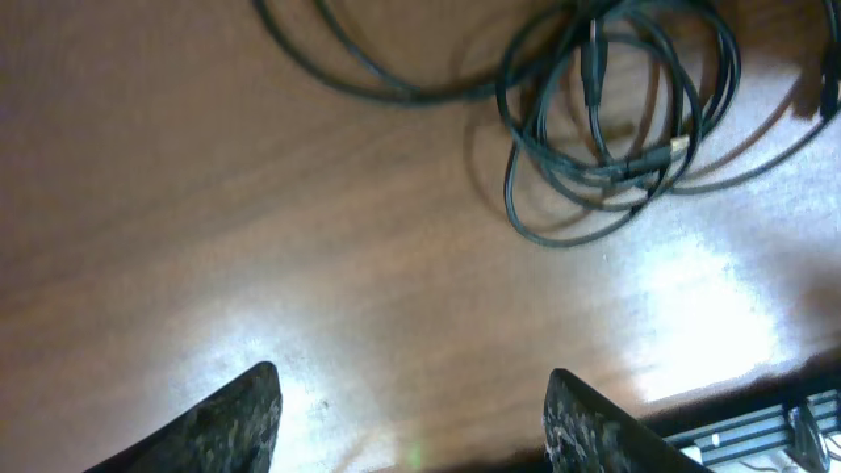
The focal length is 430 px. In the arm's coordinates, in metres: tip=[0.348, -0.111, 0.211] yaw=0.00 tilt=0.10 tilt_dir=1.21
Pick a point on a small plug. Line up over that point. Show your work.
Small plug: pixel (594, 47)
Where the gripper would land: (410, 173)
Offset right in the image ~ 0.116 m
Offset up in the image ~ 0.083 m
Image right, in the arm's axes = (cos(yaw), sin(yaw)) = (cos(0.00), sin(0.00)) = (1.000, 0.000)
Image up, in the arm's axes = (-sin(yaw), cos(yaw)) = (0.000, 1.000)
Move = offset right * image right + offset up * image up = 0.116 * (1.000, 0.000) + 0.083 * (0.000, 1.000) = (0.116, 0.083) m
Goal = tip + move = (0.348, -0.111) + (0.116, 0.083) = (0.464, -0.028) m
Distance to move = sqrt(0.116**2 + 0.083**2) = 0.143 m
Lined up before moving (within 0.02 m)? 0.143 >= 0.02, so no
